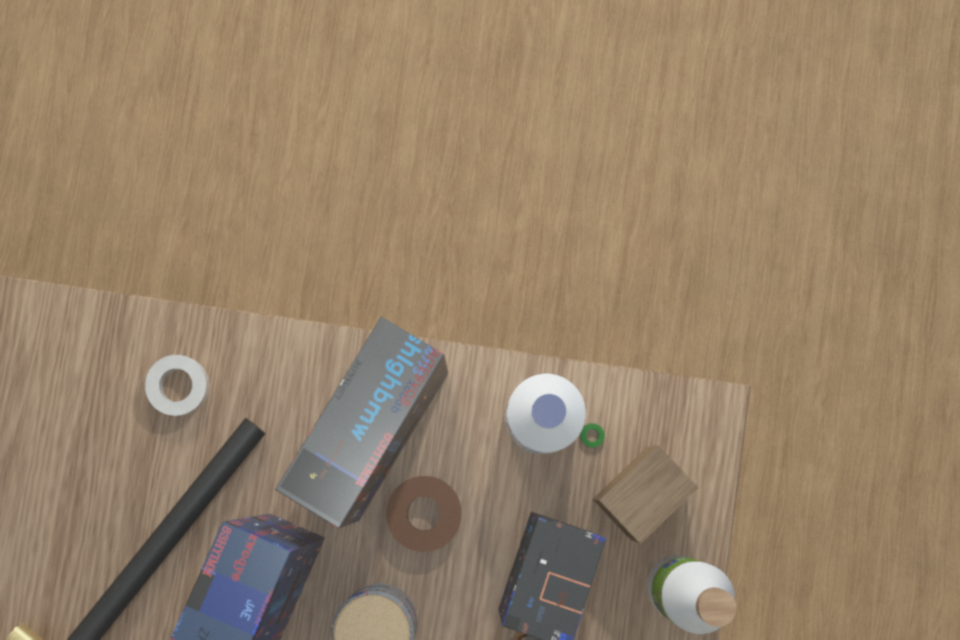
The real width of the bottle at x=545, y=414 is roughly 0.2 feet.
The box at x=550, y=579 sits 4.1 feet from the camera.
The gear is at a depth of 4.7 feet.
